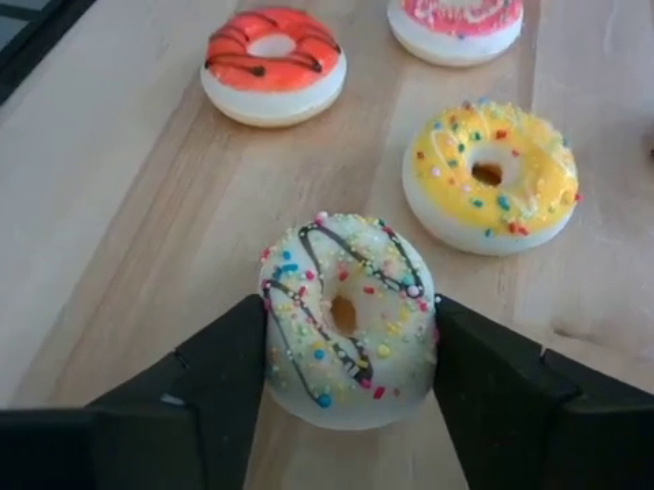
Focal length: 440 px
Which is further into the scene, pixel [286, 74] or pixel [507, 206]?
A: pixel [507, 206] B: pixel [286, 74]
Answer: B
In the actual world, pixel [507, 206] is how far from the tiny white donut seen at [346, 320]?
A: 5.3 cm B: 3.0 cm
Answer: A
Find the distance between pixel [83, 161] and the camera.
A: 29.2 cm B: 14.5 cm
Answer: B
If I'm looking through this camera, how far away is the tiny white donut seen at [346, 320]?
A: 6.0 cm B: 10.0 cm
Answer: B
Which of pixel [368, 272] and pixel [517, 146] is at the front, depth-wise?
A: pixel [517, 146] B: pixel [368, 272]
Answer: B
